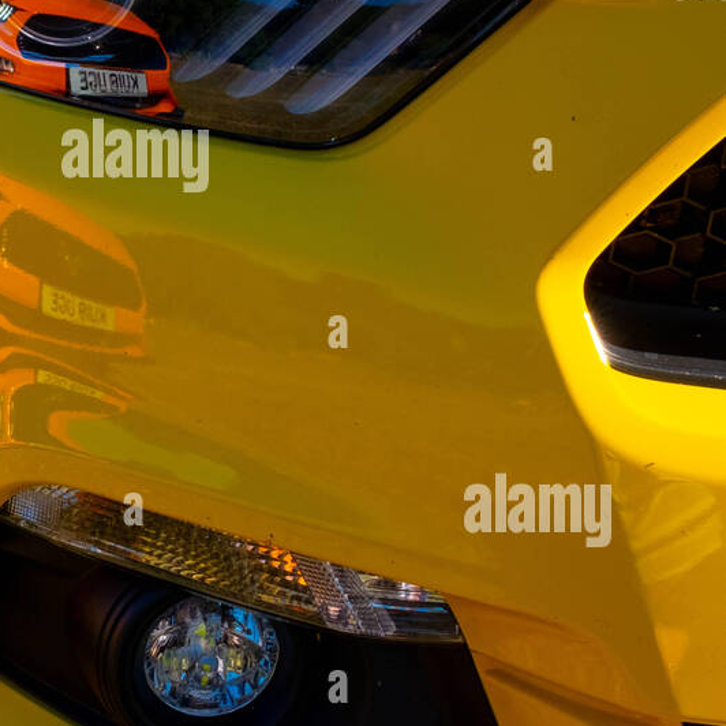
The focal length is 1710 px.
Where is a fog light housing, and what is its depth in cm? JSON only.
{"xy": [235, 568], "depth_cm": 132.1}
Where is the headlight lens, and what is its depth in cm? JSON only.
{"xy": [184, 14], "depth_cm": 134.4}
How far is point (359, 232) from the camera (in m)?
1.240
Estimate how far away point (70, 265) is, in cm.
130.3
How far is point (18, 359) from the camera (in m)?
1.322
